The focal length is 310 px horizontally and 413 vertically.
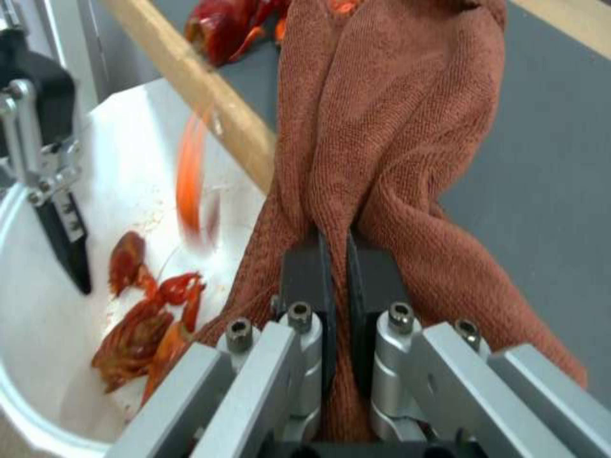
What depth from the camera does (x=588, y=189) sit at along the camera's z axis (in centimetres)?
19.2

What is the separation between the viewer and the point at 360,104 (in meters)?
0.14

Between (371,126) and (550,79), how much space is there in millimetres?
231

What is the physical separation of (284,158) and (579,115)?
24.8 centimetres

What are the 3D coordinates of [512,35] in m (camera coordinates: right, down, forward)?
(0.201, -0.144, 0.301)

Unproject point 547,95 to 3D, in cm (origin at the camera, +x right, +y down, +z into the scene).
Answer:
(19.4, -8.2, 24.8)

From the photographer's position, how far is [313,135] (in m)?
0.14

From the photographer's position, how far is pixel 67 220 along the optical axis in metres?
0.25

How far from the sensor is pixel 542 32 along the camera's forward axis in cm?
32.3

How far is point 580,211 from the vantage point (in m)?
0.18

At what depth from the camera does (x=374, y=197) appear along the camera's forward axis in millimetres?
125

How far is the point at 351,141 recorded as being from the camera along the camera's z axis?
0.437ft

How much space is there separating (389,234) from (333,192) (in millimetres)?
25

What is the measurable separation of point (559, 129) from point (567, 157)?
25 mm

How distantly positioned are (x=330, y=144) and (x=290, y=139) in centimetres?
2.0

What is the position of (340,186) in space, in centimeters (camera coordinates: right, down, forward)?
(1.4, -1.4, 12.7)

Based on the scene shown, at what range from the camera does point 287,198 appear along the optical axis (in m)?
0.13
